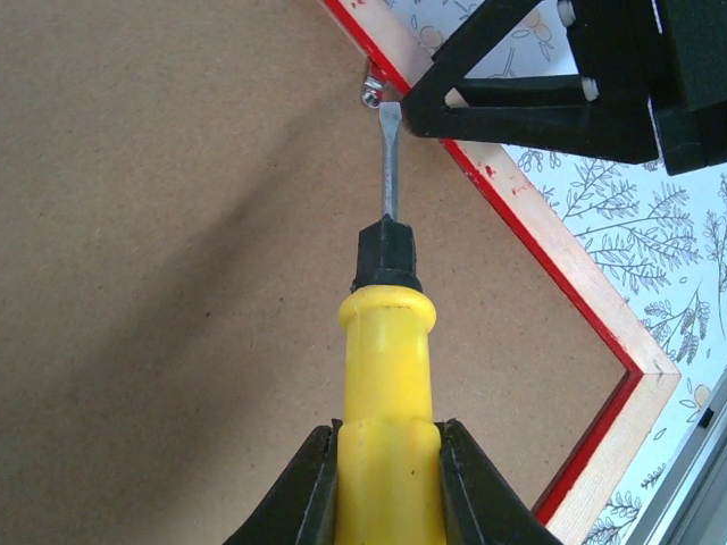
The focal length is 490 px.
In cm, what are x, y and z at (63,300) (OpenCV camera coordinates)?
(-8.1, 0.7, 13.4)

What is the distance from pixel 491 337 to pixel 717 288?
13.8 centimetres

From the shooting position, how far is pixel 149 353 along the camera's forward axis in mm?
139

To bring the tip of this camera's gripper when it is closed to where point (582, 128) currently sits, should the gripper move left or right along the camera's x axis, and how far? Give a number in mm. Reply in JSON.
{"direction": "right", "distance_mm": 59}

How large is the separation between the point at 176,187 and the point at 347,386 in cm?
9.3

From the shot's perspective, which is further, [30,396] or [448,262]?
[448,262]

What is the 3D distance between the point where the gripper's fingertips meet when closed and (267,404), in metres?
0.062

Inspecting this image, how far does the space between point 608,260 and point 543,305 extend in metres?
0.046

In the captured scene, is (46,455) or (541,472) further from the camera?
(541,472)

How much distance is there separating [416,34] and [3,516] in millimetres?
209

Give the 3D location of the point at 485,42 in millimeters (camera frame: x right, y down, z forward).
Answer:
(36, -68, 144)

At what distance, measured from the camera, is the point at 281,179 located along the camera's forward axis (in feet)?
0.526

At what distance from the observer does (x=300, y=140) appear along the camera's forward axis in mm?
165

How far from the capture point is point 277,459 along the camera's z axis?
0.146 metres

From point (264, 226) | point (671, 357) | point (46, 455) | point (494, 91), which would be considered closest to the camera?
point (46, 455)

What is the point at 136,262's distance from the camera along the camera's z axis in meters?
0.141

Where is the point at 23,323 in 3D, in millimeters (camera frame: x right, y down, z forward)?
(-89, 13, 130)

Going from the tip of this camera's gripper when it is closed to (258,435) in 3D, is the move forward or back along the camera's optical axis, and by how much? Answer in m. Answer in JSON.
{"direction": "forward", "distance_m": 0.050}

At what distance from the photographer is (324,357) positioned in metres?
0.156

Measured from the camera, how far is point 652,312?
21.9cm

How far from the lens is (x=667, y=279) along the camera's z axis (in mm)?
226

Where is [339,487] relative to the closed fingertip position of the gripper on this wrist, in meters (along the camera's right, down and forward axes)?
(-0.008, -0.004, -0.025)

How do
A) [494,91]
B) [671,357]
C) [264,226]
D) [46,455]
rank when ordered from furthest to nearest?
[671,357]
[494,91]
[264,226]
[46,455]

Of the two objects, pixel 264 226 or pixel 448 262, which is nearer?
pixel 264 226

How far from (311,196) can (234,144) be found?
0.096ft

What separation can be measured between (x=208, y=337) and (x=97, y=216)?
1.82 inches

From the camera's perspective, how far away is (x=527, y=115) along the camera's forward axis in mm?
152
